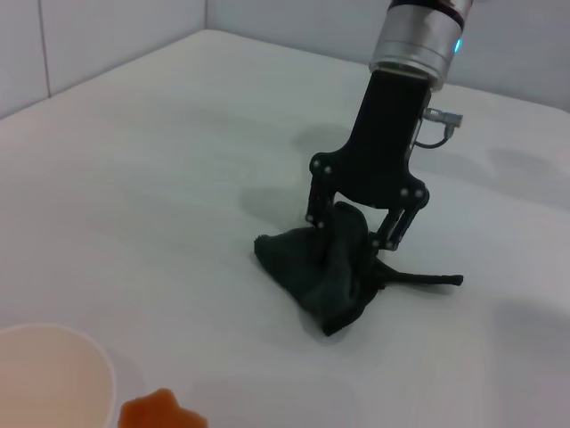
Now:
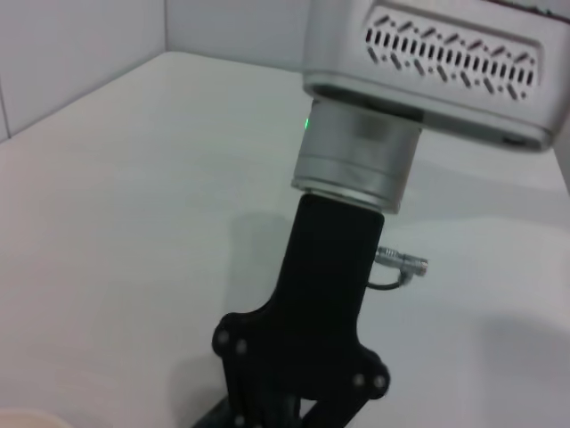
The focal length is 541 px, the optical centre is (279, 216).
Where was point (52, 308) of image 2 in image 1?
[83, 253]
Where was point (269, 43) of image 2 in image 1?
[307, 27]
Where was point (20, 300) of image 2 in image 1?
[53, 244]
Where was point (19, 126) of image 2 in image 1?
[61, 86]
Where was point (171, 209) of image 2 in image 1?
[200, 174]
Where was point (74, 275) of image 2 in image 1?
[105, 226]
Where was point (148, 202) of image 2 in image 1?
[179, 167]
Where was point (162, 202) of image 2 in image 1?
[192, 168]
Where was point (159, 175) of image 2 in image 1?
[191, 143]
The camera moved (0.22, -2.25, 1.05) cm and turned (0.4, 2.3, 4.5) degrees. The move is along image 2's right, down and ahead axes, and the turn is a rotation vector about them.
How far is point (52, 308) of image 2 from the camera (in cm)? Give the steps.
Match in image 1: (83, 253)
Lens distortion: small
Without the rotation = (83, 253) rotated by (-0.4, -2.3, -4.5) degrees = (62, 274)
Shift in y = 274 − 308 = -34 px
Pixels from centre = 274 − 216 = 58 px
Depth = (focal length × move down − pixels from centre × move ahead) ÷ shift = (541 × (-2.25) − 58 × 1.05) ÷ (-34) = (-1217.25 − 60.9) ÷ (-34) = -1278.15 ÷ (-34) = 37.6 cm
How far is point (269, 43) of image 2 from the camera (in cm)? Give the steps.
Match in image 1: (307, 27)
Lens distortion: small
Without the rotation = (307, 27) rotated by (-0.4, -2.3, -4.5) degrees = (271, 31)
Shift in y = 31 − 43 = -12 px
Pixels from centre = 31 − 216 = -185 px
Depth = (focal length × move down − pixels from centre × move ahead) ÷ shift = (541 × (-2.25) − (-185) × 1.05) ÷ (-12) = (-1217.25 − (-194.25)) ÷ (-12) = -1023 ÷ (-12) = 85.2 cm
